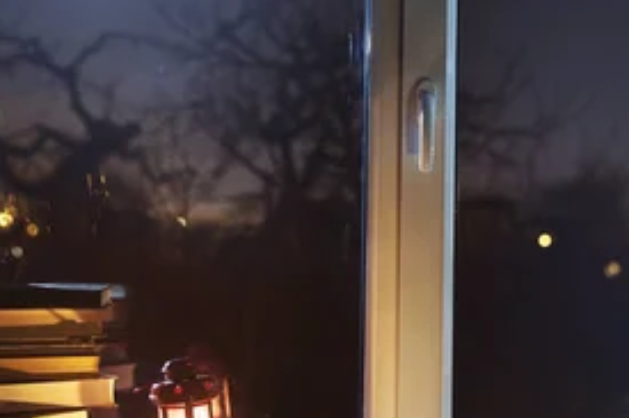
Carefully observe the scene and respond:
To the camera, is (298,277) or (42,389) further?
(298,277)

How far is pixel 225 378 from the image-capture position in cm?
204

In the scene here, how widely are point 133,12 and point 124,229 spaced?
424 mm

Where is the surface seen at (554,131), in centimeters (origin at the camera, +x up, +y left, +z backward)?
(15, -47, -222)

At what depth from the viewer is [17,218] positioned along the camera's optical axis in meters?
2.30

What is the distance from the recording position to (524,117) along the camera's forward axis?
223 cm

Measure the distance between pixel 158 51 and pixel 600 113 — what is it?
0.87m

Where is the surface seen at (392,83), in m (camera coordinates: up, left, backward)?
(0.24, -0.15, -2.22)

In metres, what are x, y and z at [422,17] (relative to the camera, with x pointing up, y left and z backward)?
(0.37, -0.21, -2.21)

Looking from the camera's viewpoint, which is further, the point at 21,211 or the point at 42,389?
the point at 21,211

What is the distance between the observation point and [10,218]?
230 centimetres

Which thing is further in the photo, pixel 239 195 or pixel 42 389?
pixel 239 195

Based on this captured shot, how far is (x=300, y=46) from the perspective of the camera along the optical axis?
7.47 ft

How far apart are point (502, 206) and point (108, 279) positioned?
78 cm

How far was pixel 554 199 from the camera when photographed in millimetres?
2224

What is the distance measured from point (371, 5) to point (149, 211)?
0.59 m

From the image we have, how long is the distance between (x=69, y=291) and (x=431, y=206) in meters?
0.68

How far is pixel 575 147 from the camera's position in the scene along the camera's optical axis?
7.29 feet

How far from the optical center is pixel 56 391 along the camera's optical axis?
195 centimetres

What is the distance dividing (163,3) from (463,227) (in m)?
0.73

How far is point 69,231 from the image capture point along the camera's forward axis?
2.31 metres
